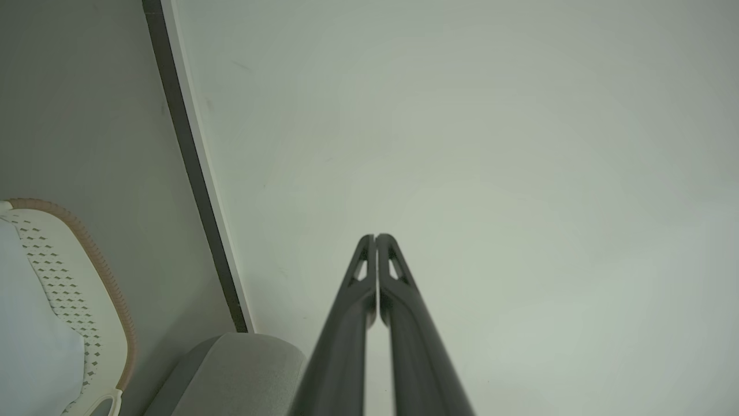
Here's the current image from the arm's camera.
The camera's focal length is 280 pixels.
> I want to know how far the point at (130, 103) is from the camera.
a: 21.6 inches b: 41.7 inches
a
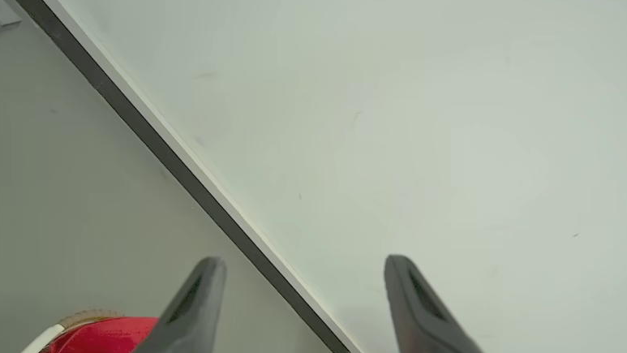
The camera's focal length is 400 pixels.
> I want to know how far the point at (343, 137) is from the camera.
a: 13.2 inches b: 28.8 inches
b
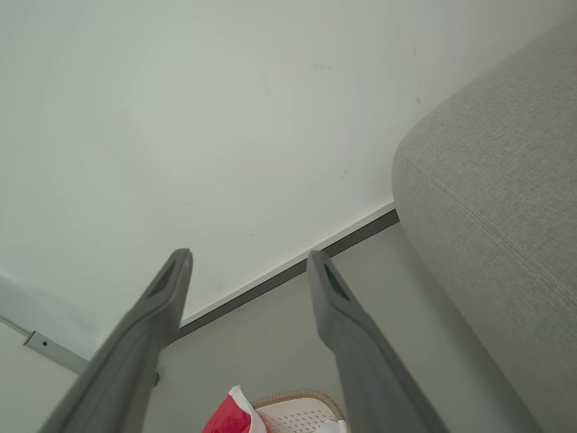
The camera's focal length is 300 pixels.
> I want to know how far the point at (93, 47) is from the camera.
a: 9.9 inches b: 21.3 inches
b
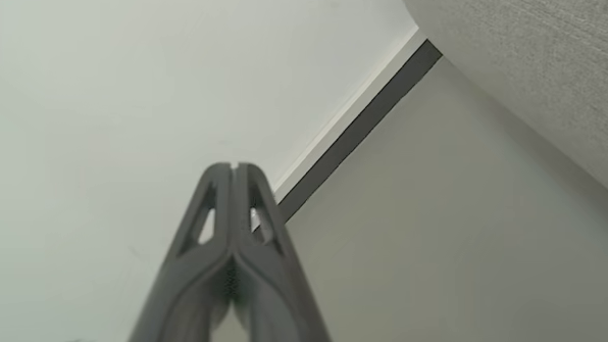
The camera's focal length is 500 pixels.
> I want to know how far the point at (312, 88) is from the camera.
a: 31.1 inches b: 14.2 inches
a
